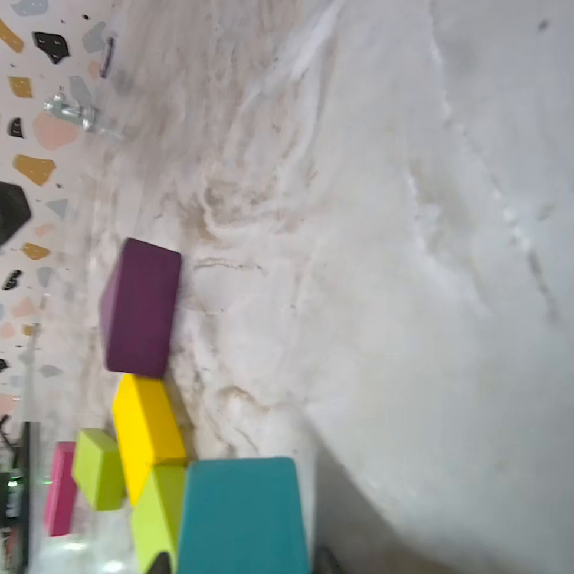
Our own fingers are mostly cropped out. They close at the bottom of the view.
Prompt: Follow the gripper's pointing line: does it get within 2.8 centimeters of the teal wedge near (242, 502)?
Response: yes

